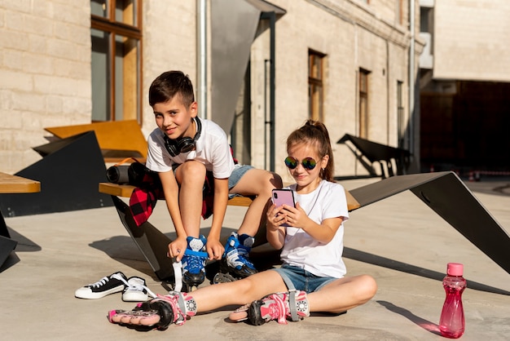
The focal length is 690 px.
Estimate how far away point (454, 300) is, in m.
2.545
